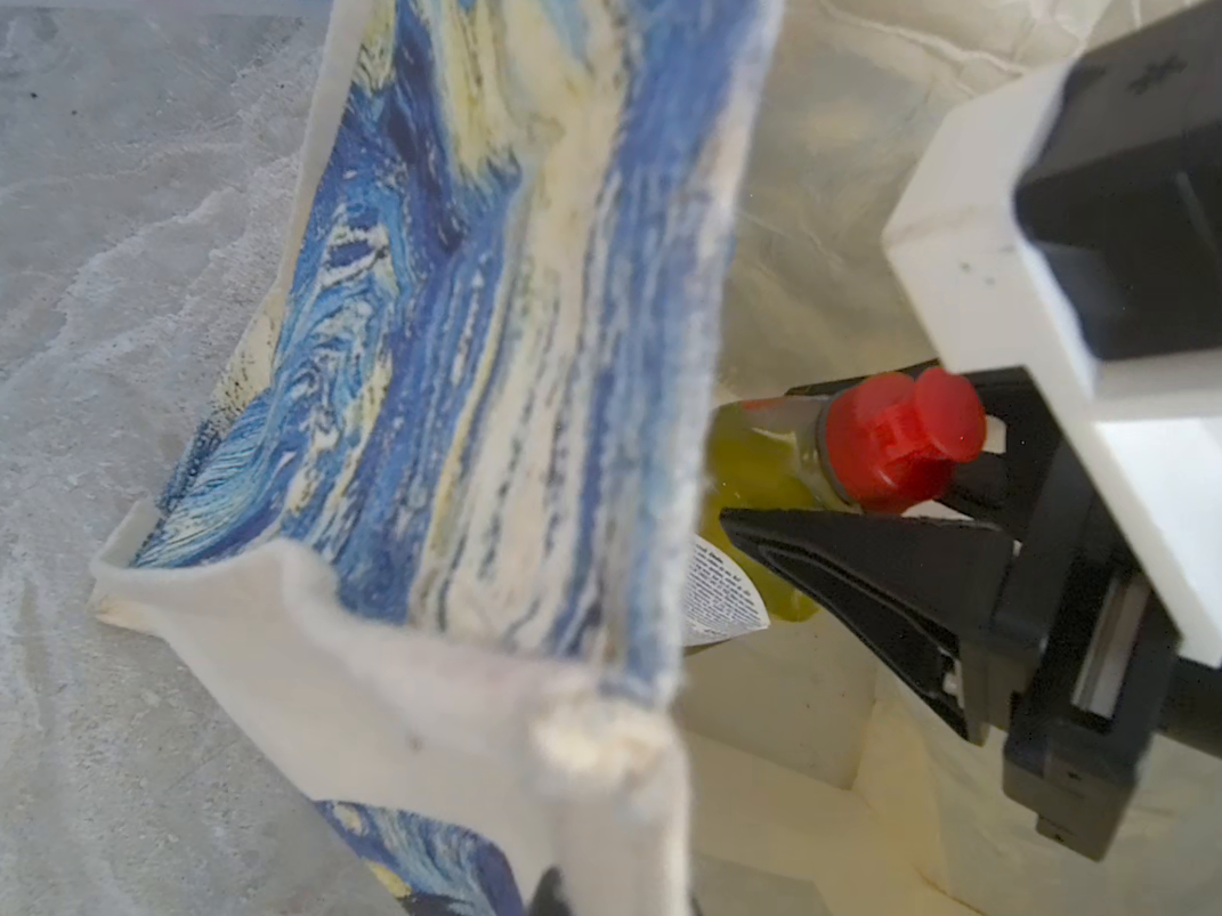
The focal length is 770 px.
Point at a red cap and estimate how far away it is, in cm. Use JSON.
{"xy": [900, 428], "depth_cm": 17.5}
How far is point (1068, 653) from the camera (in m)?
0.140
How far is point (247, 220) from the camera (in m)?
0.323
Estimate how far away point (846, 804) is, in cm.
36.5
